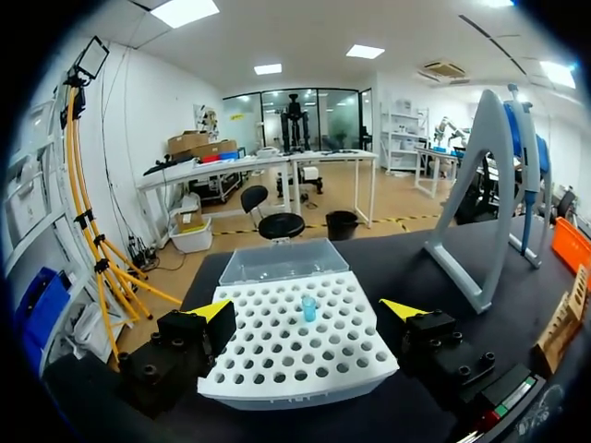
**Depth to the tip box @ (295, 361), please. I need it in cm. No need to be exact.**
10 cm.

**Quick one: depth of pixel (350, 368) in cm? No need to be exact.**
Roughly 10 cm.

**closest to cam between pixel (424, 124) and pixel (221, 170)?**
Pixel (221, 170) is nearer.

